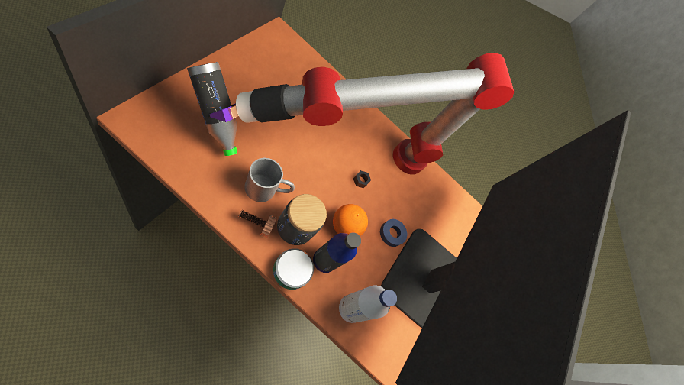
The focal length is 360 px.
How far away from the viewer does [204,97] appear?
750mm

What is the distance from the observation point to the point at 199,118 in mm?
869

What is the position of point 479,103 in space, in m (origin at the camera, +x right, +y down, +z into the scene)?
(0.287, -0.185, 0.752)

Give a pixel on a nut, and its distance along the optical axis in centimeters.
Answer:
[366, 178], 96.3 centimeters

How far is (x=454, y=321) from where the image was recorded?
0.643m

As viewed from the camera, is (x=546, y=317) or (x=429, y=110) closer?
(x=546, y=317)

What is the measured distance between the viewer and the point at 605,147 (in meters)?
0.635

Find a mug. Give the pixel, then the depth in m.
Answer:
(266,177), 0.867 m

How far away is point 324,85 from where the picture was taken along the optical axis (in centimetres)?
67.7

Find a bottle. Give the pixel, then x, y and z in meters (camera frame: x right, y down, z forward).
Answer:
[213,102], at (-0.270, -0.188, 0.756)

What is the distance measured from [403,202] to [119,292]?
3.748 feet

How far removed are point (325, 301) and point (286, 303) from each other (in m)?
0.836

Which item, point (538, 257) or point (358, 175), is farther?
point (358, 175)

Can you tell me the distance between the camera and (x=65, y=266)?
4.408 feet

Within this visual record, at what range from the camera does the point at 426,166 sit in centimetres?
103.0

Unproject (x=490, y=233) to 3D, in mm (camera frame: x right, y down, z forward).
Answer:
(318, 87, 771)

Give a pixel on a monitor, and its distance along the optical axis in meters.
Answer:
[513,273], 0.600 meters

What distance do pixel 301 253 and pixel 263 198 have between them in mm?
153

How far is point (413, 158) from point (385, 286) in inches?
14.10

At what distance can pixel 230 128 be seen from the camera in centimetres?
78.7
